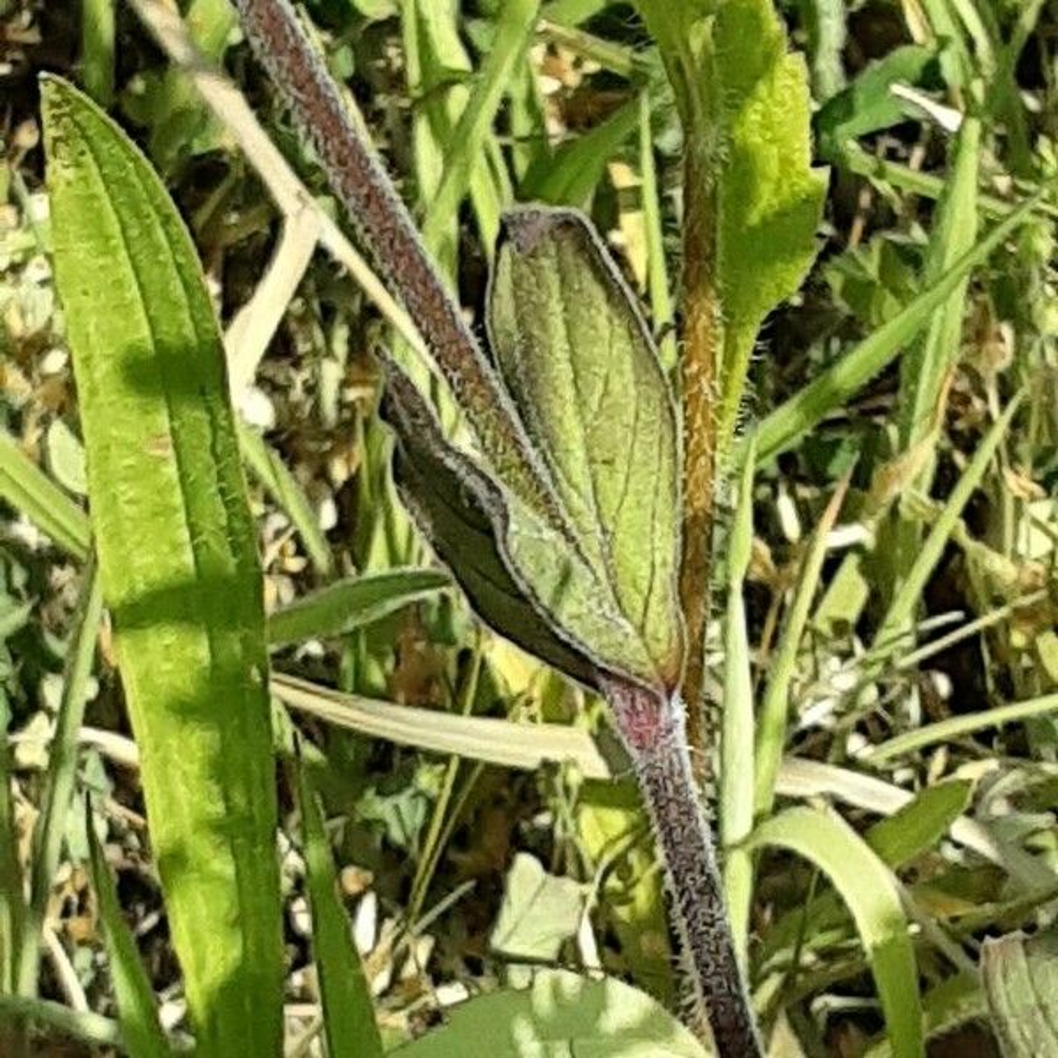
<question>Could you tell me whether the pair of opposite leaves would fit into a gap 0.0088 m wide?
a: No b: Yes</question>
<answer>a</answer>
<question>How wide must the gripper open to fit around the narrow grass blade located at (737,723), in m?</question>
<answer>0.002 m</answer>
<question>Please, the length of the pair of opposite leaves?
a: 0.038 m b: 0.060 m c: 0.024 m</question>
<answer>a</answer>
<question>I need the actual distance from the narrow grass blade located at (737,723) to the sunlit grass blade located at (60,774), not the on-screen one.
a: 0.054 m b: 0.022 m c: 0.035 m</question>
<answer>a</answer>
